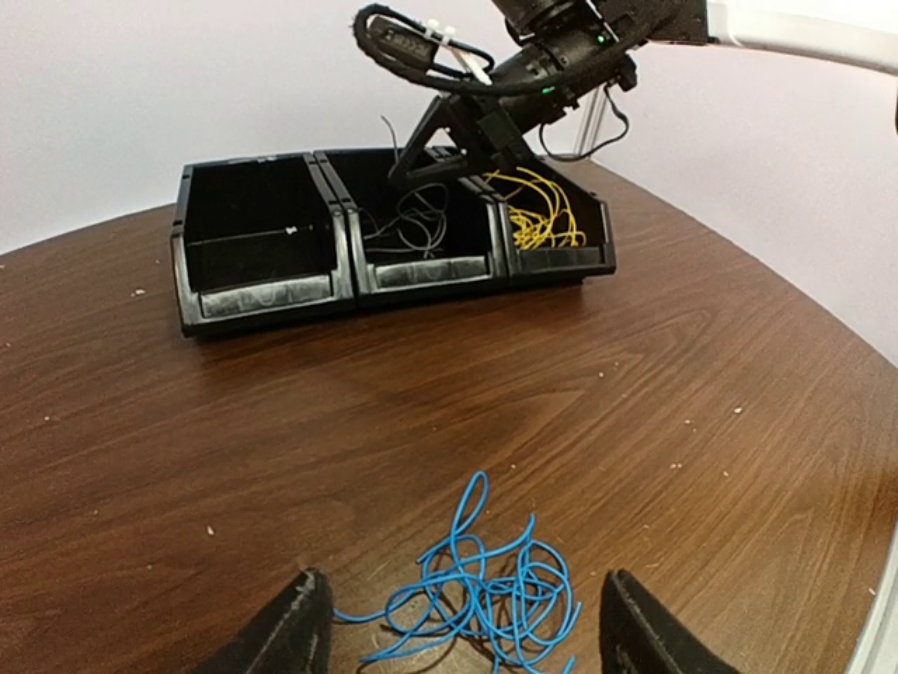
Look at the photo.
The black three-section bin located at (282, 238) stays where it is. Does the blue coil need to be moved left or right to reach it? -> Left.
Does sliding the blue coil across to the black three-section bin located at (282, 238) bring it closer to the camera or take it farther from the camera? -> Farther.
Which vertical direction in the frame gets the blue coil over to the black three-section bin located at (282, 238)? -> Up.
